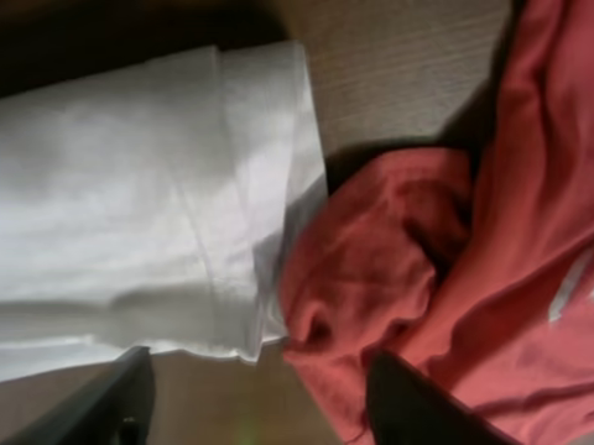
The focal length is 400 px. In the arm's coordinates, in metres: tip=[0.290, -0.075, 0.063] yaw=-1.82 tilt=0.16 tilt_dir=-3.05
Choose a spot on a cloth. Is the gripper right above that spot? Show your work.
Cloth: pixel (83, 221)
Where the gripper would land: (251, 228)
Offset right in the image ≈ -0.057 m
Offset up in the image ≈ 0.008 m
Image right, in the arm's axes = (cos(yaw), sin(yaw)) = (cos(-1.82), sin(-1.82)) = (-0.247, -0.969)
Image up, in the arm's axes = (-sin(yaw), cos(yaw)) = (0.969, -0.247)
Move = offset right × image right + offset up × image up = -0.057 × (-0.247, -0.969) + 0.008 × (0.969, -0.247) = (0.022, 0.053) m
Goal = tip + move = (0.290, -0.075) + (0.022, 0.053) = (0.312, -0.022) m
Length of the move = √(0.022² + 0.053²) = 0.057 m
Lined up (within 0.02 m)? 0.057 ≥ 0.02, so no
